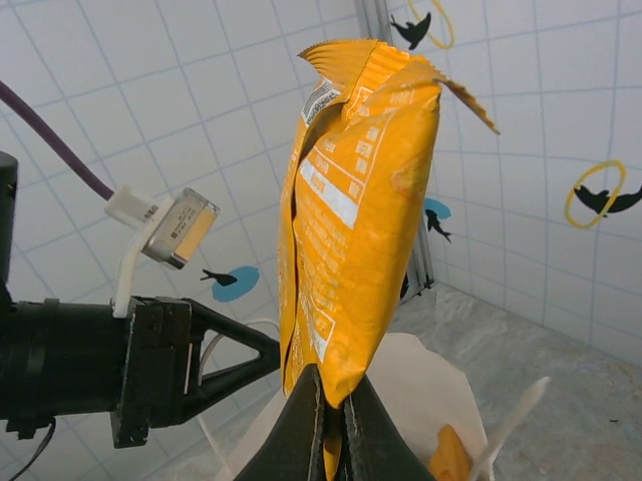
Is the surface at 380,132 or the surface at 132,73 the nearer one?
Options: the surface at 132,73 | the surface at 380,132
the surface at 380,132

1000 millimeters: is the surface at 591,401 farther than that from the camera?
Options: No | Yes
No

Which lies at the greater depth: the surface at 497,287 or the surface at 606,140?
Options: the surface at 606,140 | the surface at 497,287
the surface at 497,287

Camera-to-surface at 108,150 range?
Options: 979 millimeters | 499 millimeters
499 millimeters

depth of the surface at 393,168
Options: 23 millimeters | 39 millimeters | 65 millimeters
65 millimeters

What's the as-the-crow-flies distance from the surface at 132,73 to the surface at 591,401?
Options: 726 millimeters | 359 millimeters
726 millimeters

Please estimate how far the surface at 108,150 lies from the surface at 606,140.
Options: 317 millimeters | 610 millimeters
610 millimeters

